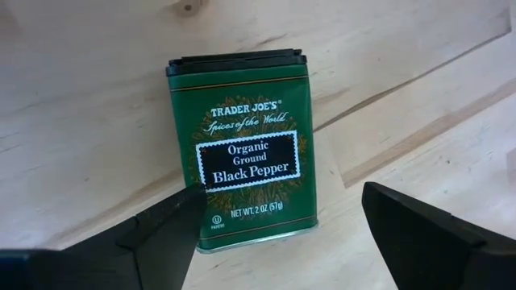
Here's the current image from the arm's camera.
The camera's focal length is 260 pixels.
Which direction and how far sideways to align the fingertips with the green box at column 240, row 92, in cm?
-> 1.8 centimetres to the left
